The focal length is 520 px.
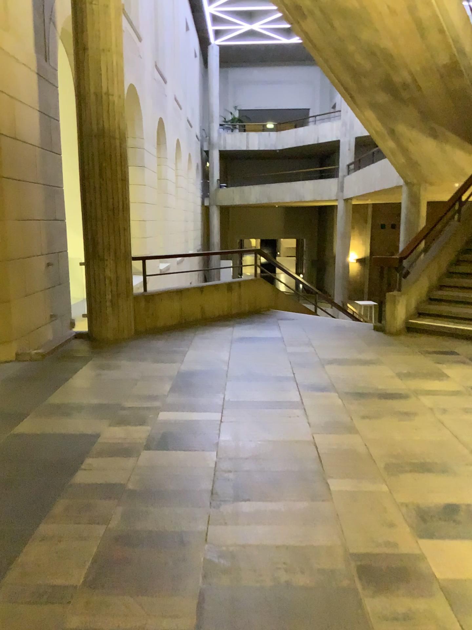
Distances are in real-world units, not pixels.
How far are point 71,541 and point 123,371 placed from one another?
257 centimetres

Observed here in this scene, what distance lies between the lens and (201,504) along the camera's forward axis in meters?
2.53

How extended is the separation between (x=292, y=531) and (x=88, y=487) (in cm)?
107

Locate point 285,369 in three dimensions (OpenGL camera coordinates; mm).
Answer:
(457, -556, -4770)

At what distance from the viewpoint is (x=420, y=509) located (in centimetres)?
248

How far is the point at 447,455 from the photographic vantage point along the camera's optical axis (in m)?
3.05

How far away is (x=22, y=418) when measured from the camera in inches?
142

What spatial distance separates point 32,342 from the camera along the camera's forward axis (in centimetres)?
497

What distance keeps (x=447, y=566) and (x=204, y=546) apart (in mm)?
986

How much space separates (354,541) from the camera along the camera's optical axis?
223 centimetres

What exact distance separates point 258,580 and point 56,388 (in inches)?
108

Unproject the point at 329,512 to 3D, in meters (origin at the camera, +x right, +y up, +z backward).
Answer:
(0.44, -0.96, -2.46)

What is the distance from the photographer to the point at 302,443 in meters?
3.22

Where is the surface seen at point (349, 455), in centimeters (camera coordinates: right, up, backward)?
(67, -86, -305)

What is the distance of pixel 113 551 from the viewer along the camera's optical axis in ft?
7.13

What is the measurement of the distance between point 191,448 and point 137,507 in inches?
27.1

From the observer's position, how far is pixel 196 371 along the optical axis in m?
4.74

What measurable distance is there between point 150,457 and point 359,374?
2.26 m
